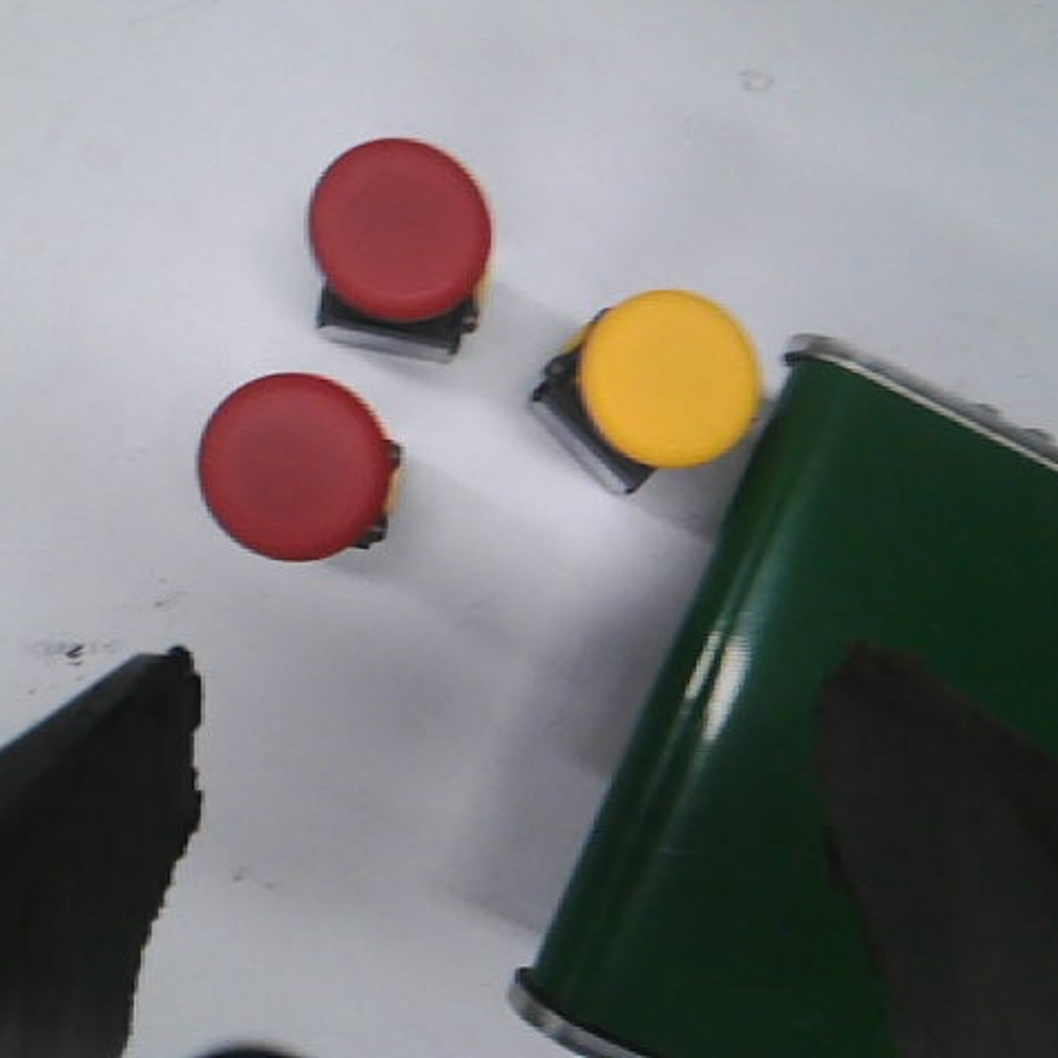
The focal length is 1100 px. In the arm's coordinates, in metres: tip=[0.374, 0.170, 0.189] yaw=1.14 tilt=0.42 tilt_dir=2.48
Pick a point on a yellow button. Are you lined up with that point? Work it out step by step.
Yellow button: pixel (672, 378)
Where the gripper would land: (428, 628)
Error right in the picture ~ 0.046 m
Error up in the picture ~ 0.061 m
Picture right, in the arm's axes = (cos(yaw), sin(yaw)) = (cos(1.14), sin(1.14)) = (0.418, 0.909)
Picture up, in the arm's axes = (-sin(yaw), cos(yaw)) = (-0.909, 0.418)
Move = error right * picture right + error up * picture up = 0.046 * (0.418, 0.909) + 0.061 * (-0.909, 0.418) = (-0.036, 0.067) m
Target = tip + move = (0.374, 0.170) + (-0.036, 0.067) = (0.338, 0.237) m
Distance to move = sqrt((-0.036)**2 + 0.067**2) = 0.076 m
Lined up (within 0.02 m)? 0.076 >= 0.02, so no
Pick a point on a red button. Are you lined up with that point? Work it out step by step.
Red button: pixel (398, 219)
Where the gripper would land: (428, 628)
Error right in the picture ~ -0.013 m
Error up in the picture ~ 0.091 m
Picture right, in the arm's axes = (cos(yaw), sin(yaw)) = (cos(1.14), sin(1.14)) = (0.418, 0.909)
Picture up, in the arm's axes = (-sin(yaw), cos(yaw)) = (-0.909, 0.418)
Move = error right * picture right + error up * picture up = -0.013 * (0.418, 0.909) + 0.091 * (-0.909, 0.418) = (-0.088, 0.026) m
Target = tip + move = (0.374, 0.170) + (-0.088, 0.026) = (0.286, 0.196) m
Distance to move = sqrt((-0.088)**2 + 0.026**2) = 0.092 m
Lined up (within 0.02 m)? 0.092 >= 0.02, so no
